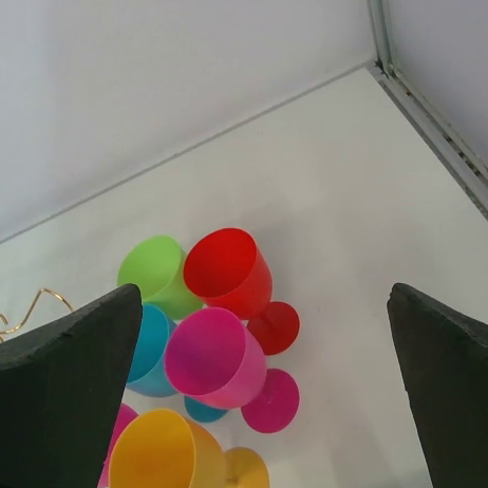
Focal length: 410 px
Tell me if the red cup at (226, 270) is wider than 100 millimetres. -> no
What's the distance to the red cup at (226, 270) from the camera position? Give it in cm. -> 45.3 centimetres, roughly.
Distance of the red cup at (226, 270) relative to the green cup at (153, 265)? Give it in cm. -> It's about 9.9 centimetres.
